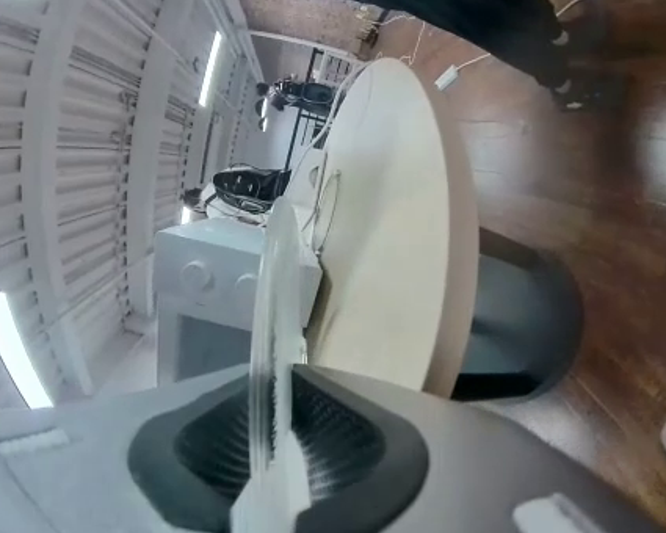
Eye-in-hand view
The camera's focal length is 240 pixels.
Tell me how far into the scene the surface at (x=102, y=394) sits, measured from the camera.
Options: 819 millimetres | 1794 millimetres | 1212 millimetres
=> 1794 millimetres
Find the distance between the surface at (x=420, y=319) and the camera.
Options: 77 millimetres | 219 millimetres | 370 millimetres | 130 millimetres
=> 130 millimetres
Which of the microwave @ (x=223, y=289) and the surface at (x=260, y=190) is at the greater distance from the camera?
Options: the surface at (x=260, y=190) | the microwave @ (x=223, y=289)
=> the surface at (x=260, y=190)
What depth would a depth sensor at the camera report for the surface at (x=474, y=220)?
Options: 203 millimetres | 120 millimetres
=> 120 millimetres
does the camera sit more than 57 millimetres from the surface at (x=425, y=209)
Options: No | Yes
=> Yes
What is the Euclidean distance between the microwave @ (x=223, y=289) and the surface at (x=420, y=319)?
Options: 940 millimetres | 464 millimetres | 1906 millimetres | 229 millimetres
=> 229 millimetres
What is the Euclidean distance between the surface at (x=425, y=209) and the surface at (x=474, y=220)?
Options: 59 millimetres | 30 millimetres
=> 30 millimetres
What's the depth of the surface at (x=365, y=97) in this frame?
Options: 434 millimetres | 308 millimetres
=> 308 millimetres
